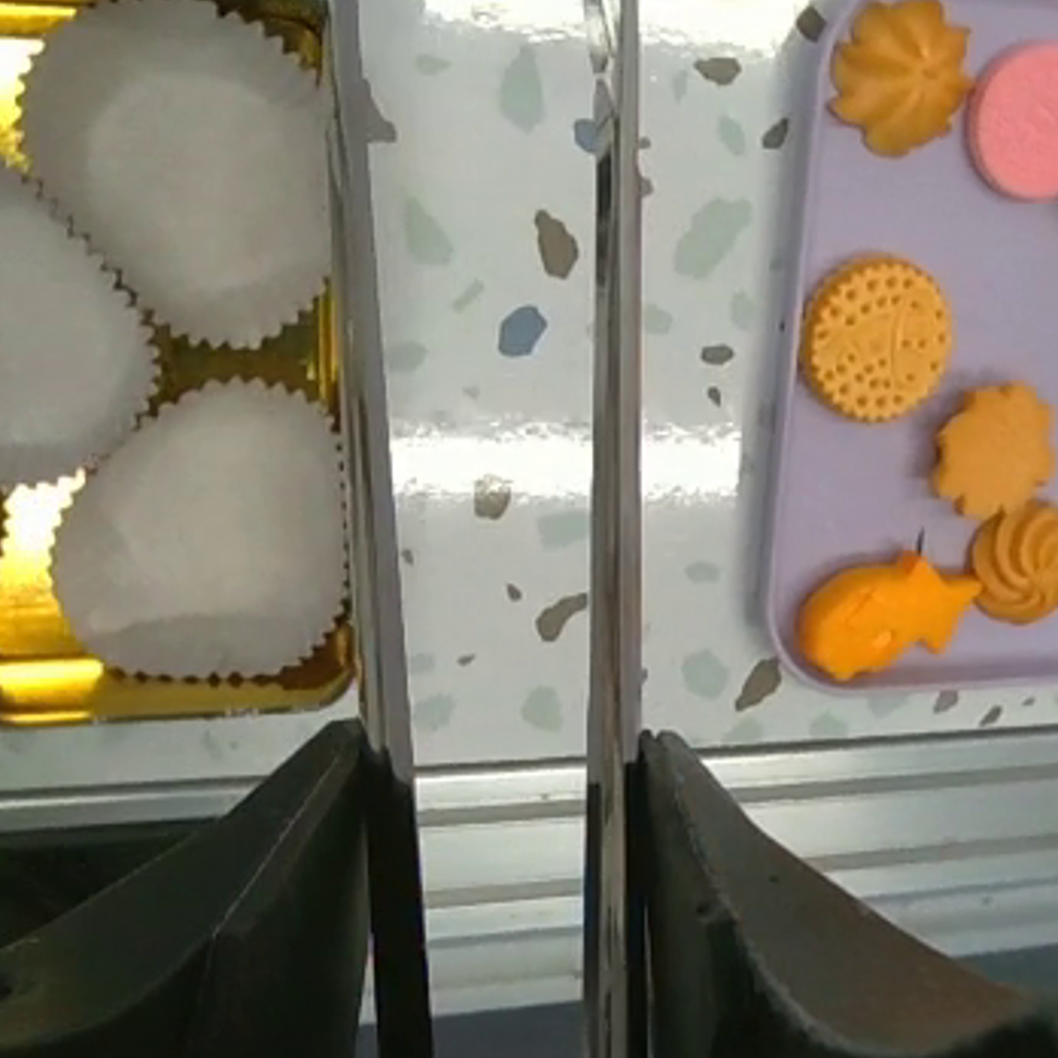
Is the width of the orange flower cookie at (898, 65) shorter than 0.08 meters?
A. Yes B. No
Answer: A
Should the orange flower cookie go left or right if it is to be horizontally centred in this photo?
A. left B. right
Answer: A
